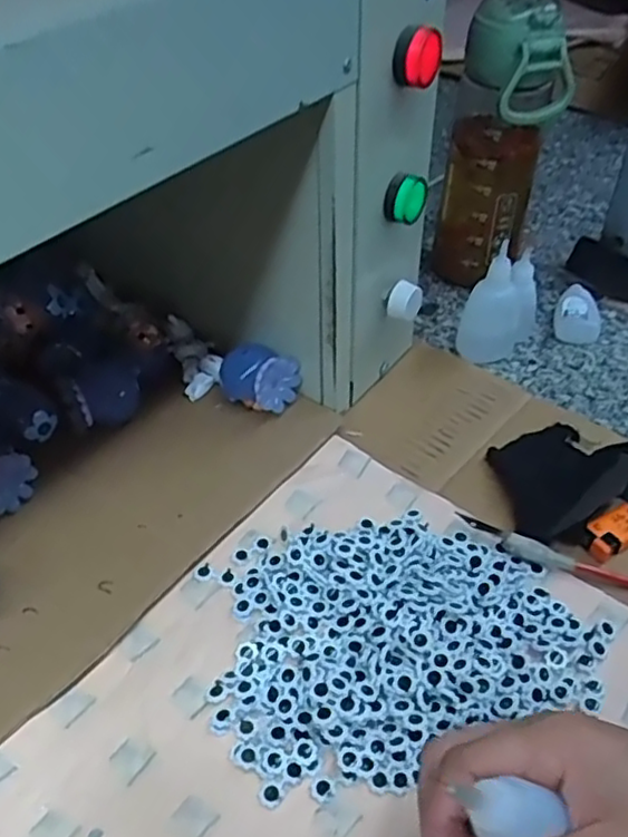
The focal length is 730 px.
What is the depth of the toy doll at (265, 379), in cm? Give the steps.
Edge pixels: (221, 365), (298, 391)
True span: about 5.6 cm
Apparent span = sqrt((298 - 221)^2 + (391 - 365)^2) = 81 px
Distance = focal length * true span / apparent span = 730 * 5.6 / 81 = 50.5 cm
